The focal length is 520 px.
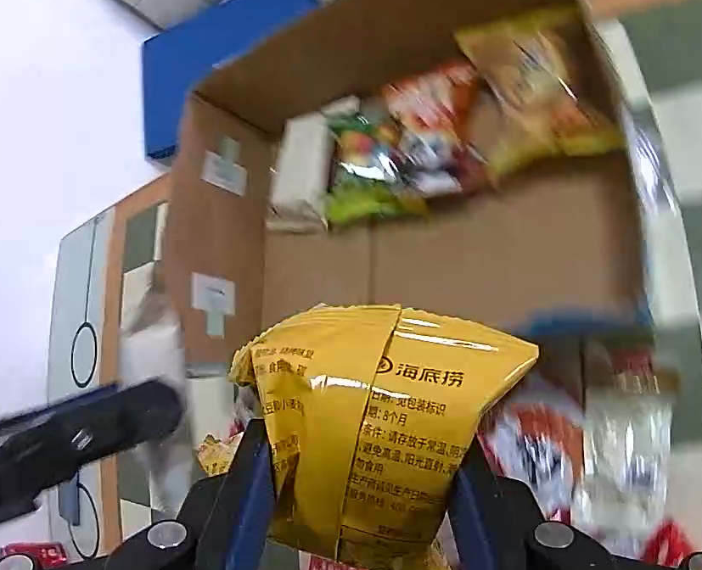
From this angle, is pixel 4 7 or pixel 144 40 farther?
pixel 144 40

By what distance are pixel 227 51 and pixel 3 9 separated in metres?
0.476

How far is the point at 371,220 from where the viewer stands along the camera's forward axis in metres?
0.404

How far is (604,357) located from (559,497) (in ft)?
0.289

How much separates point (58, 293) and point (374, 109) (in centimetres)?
65.9

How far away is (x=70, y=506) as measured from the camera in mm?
639

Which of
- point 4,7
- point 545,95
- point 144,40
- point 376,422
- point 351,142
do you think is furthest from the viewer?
point 144,40

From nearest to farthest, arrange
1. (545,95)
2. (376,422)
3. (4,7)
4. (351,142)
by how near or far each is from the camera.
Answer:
(376,422)
(545,95)
(351,142)
(4,7)

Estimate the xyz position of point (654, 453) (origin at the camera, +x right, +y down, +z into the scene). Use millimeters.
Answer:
(175, 97, 254)

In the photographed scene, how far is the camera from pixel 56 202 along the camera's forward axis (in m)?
0.833

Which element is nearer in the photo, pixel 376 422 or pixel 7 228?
pixel 376 422

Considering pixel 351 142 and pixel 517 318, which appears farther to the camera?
pixel 351 142

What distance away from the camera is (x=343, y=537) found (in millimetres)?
106

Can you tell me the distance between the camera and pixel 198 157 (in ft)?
1.411

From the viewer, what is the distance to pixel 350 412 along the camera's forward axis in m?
0.102

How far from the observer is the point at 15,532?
670 mm

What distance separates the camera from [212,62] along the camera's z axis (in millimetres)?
947

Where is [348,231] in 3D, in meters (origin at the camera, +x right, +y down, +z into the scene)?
(-0.002, -0.042, 0.416)

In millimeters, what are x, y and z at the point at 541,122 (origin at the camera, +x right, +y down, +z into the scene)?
(115, -99, 292)

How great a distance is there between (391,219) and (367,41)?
13.9cm

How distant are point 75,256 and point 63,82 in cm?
37.6

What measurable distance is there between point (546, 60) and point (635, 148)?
113 millimetres

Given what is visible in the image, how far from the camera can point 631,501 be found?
255 millimetres
